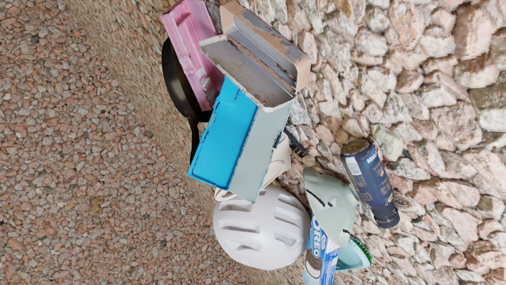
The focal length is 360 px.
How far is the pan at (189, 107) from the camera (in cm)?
84.0
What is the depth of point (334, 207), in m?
0.68
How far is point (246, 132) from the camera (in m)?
0.68
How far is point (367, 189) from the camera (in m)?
0.57
